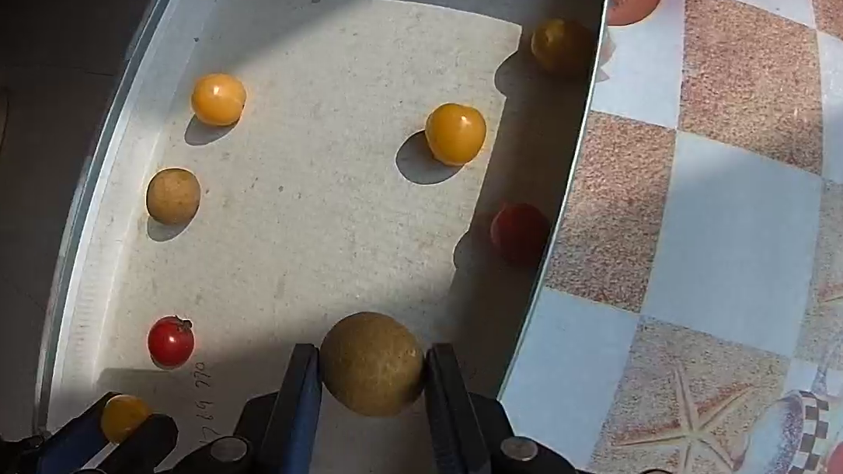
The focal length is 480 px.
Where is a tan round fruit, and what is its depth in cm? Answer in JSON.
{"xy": [373, 364], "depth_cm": 10.8}
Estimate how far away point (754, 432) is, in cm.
11.4
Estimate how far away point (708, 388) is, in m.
0.125
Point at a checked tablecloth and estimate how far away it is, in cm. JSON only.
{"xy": [733, 214], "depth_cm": 12.9}
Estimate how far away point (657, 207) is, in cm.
14.1
